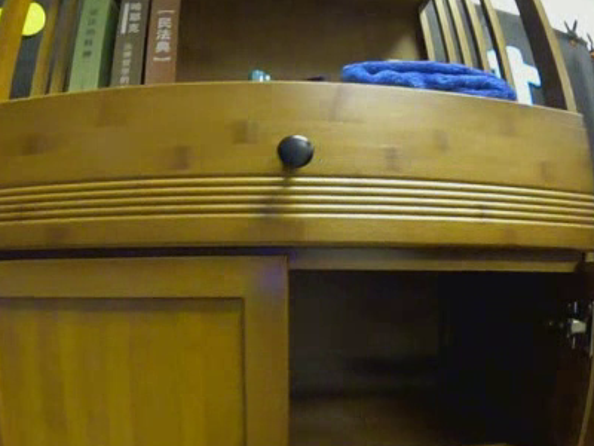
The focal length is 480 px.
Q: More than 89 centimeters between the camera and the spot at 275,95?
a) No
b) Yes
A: a
